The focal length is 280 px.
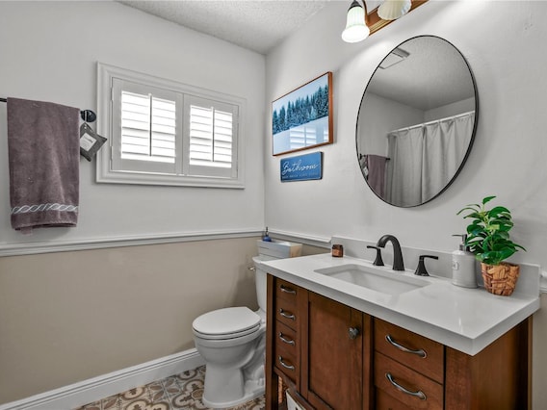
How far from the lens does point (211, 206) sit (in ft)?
7.62

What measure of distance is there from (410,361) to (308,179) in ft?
4.47

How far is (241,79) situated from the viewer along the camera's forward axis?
2468 millimetres

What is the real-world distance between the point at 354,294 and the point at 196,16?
2190 millimetres

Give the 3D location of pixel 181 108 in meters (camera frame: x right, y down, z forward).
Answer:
(-0.71, -0.75, 2.17)

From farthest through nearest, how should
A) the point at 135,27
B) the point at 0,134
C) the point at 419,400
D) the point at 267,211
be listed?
1. the point at 267,211
2. the point at 135,27
3. the point at 0,134
4. the point at 419,400

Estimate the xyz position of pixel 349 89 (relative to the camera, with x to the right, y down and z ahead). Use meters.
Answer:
(0.48, -0.73, 1.76)

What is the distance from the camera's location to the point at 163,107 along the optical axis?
6.88ft

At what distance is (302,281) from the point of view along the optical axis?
130cm

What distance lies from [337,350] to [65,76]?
2.21 m

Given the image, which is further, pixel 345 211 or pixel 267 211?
pixel 267 211

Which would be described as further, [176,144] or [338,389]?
[176,144]

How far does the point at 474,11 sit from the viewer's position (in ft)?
3.93

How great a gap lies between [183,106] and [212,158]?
448mm

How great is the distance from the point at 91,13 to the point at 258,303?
2.37 m

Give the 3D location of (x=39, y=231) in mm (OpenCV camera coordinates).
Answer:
(-1412, 160, 1703)

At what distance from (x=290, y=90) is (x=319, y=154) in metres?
0.66

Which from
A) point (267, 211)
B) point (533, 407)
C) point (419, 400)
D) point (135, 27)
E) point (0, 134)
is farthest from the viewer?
point (267, 211)

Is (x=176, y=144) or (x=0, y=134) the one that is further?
(x=176, y=144)

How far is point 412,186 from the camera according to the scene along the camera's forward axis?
55.8 inches

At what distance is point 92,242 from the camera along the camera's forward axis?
1848 millimetres

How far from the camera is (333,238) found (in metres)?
1.84

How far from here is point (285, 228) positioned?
233cm
